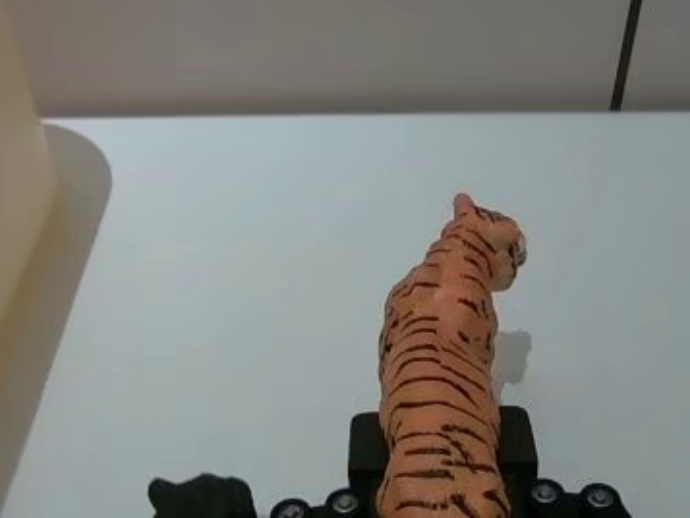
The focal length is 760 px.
Which is at a greater distance from the camera, point (227, 147) or point (105, 478)?
Answer:
point (227, 147)
What is the distance between the camera and the orange striped tiger seen at (443, 372) (cm)?
Answer:
15.5
By how much does the camera's distance to point (602, 200) exceed its distance to point (302, 414) (cm)?
Answer:
5.9
How far is point (364, 101) away from point (227, 147) (cm)?
Answer:
6.1
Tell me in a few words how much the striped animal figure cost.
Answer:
Can't tell from the photo.
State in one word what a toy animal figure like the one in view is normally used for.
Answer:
Play
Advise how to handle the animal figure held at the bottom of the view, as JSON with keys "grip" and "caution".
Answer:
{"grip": "hold it firmly but gently around the body", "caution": "avoid knocking the head or ears when moving it"}
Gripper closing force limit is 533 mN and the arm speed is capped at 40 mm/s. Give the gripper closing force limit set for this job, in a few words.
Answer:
533 mN
